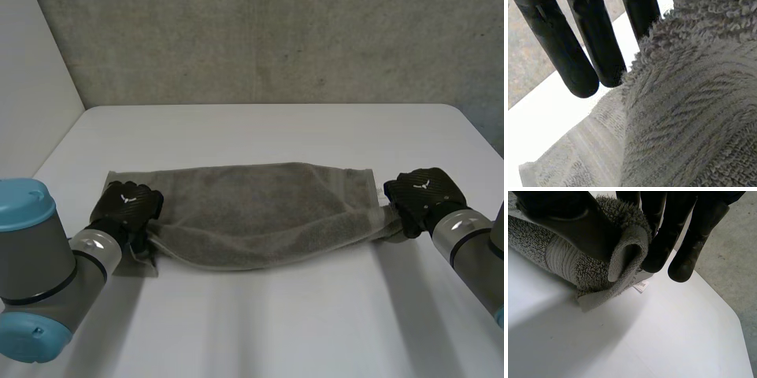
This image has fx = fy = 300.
How far away does the spot at (512,91) sit from the point where this was shot?
[A] 94.3 centimetres
[B] 34.1 centimetres
[C] 67.2 centimetres
[D] 47.9 centimetres
C
Depth estimate for the spot at (533,45), please.
[A] 41.8 centimetres
[B] 103.6 centimetres
[C] 65.8 centimetres
[D] 163.0 centimetres
C
I'd like to know the distance between the spot at (525,66) and the spot at (512,91).
[A] 34.8 centimetres
[B] 6.3 centimetres
[C] 11.1 centimetres
[D] 19.7 centimetres
B
